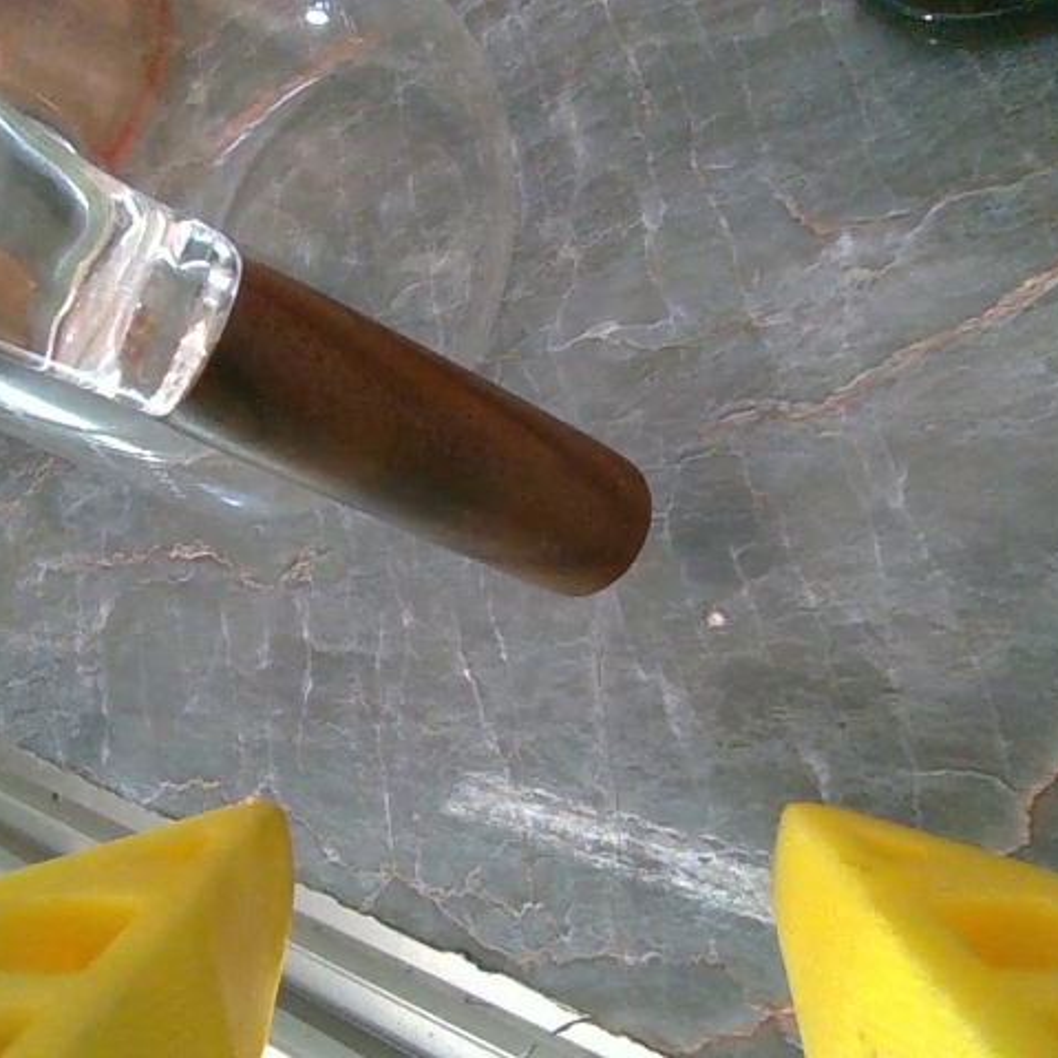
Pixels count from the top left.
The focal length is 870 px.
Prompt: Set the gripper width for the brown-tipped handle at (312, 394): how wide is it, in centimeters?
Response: 2.0 centimeters

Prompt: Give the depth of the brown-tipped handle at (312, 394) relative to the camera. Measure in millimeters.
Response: 88 millimeters

